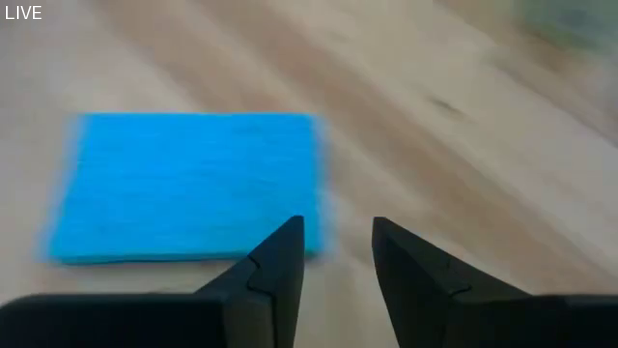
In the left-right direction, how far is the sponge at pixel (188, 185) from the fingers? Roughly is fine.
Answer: Roughly 6 cm to the left for the sponge at pixel (188, 185).
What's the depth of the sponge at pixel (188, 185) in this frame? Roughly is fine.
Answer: Close to 13 cm.
